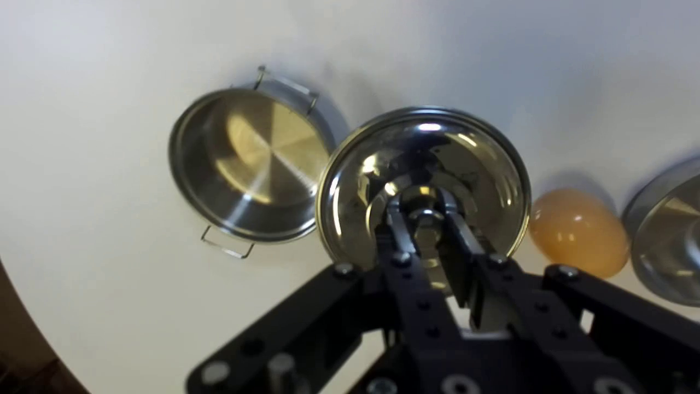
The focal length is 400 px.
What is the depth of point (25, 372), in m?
1.864
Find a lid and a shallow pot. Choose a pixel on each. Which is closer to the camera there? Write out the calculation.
Lid: at (422, 161), depth ≈ 18.4 cm
Shallow pot: at (249, 167), depth ≈ 27.2 cm
Comparison: 18.4 < 27.2
Closer: lid
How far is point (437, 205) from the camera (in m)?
0.173
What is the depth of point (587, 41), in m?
0.199
